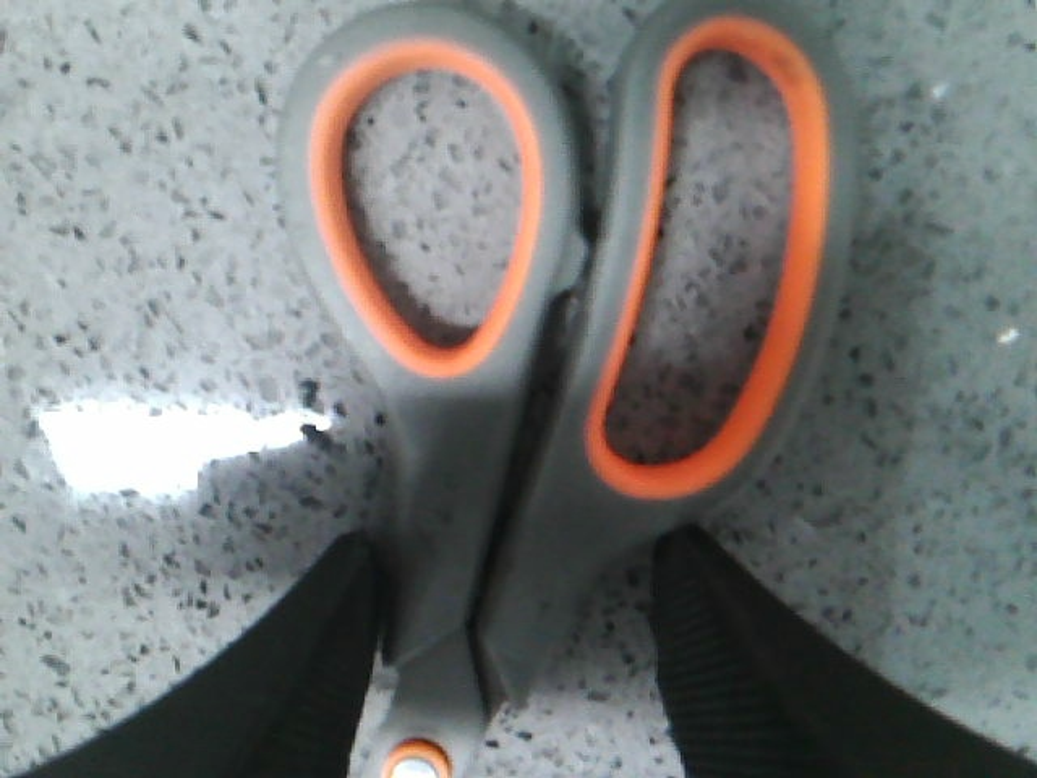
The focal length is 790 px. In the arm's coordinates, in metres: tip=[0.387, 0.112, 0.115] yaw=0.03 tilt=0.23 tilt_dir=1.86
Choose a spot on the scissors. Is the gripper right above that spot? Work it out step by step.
Scissors: at (477, 584)
Where the gripper would land: (529, 587)
Gap right in the image ≈ -0.008 m
Gap up in the image ≈ 0.001 m
Image right, in the arm's axes = (cos(yaw), sin(yaw)) = (cos(0.03), sin(0.03)) = (1.000, 0.030)
Image up, in the arm's axes = (-sin(yaw), cos(yaw)) = (-0.030, 1.000)
Move = gap right * image right + gap up * image up = -0.008 * (1.000, 0.030) + 0.001 * (-0.030, 1.000) = (-0.008, 0.001) m
Goal = tip + move = (0.387, 0.112) + (-0.008, 0.001) = (0.379, 0.113) m
Length of the move = sqrt((-0.008)^2 + 0.001^2) = 0.008 m
Lined up (within 0.02 m)? 0.008 < 0.02, so yes
